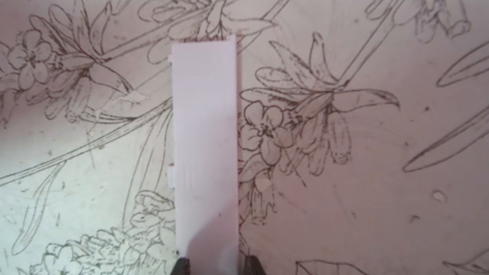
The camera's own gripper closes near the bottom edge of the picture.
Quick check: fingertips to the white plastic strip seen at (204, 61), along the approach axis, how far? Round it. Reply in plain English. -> The white plastic strip seen at (204, 61) is 4 cm ahead.
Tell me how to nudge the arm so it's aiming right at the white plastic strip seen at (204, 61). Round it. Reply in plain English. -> Needs 1 cm left and 7 cm up to point at the white plastic strip seen at (204, 61).
